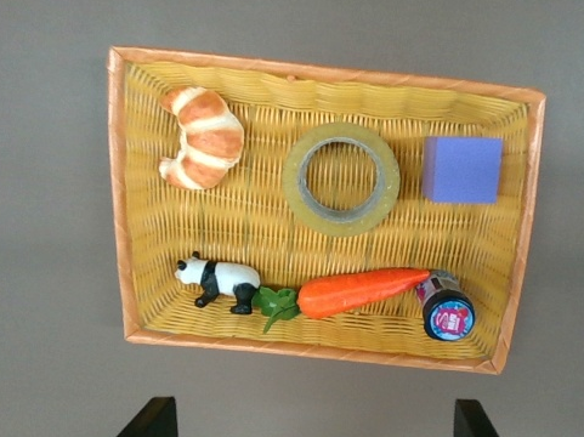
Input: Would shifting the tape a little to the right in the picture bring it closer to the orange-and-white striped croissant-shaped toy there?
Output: No.
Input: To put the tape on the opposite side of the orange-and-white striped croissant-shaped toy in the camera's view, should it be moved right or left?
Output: Left.
